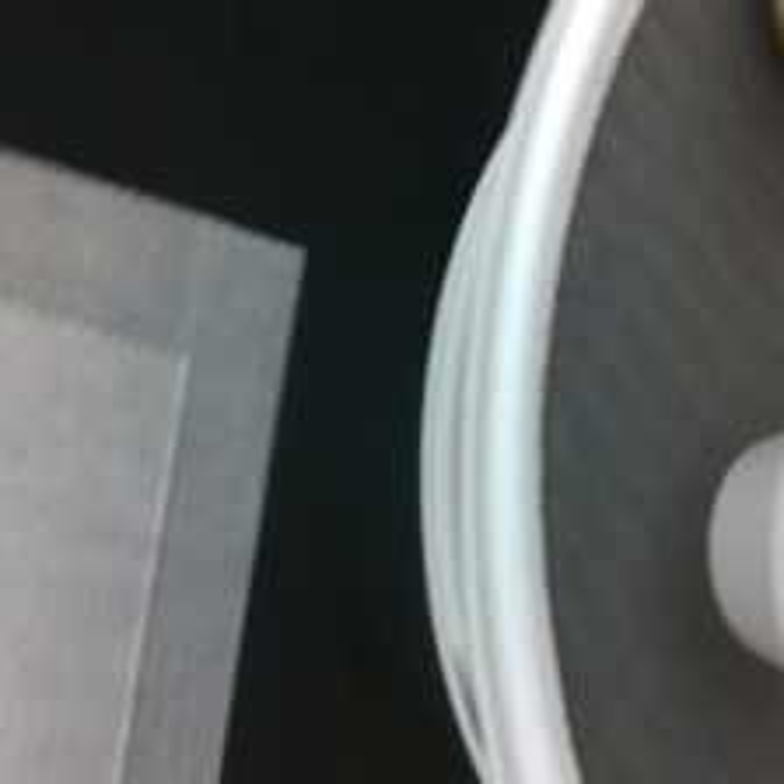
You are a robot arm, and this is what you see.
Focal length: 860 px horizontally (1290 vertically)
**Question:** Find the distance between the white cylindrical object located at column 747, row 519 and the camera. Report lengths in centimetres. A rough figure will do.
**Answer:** 20 centimetres

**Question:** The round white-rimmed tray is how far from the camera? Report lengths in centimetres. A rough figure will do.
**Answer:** 21 centimetres

